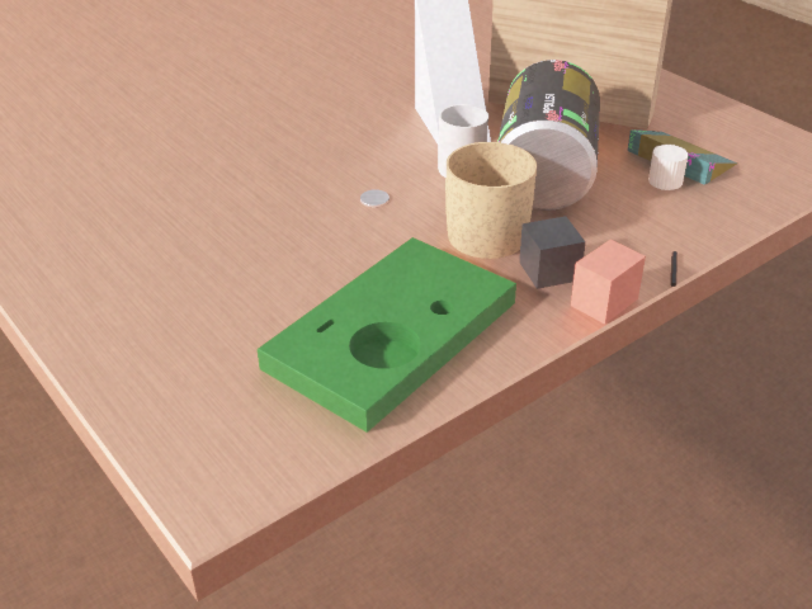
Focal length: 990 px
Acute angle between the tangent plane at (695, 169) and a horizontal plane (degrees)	90°
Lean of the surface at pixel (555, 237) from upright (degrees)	90°
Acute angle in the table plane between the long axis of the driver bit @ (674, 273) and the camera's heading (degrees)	13°
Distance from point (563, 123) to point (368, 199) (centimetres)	15.7 centimeters
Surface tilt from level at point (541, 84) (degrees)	15°
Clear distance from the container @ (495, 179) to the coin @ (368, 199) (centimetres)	5.6 centimeters
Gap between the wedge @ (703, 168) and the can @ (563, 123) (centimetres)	2.9 centimeters
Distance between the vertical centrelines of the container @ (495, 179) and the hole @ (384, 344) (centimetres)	15.6 centimeters
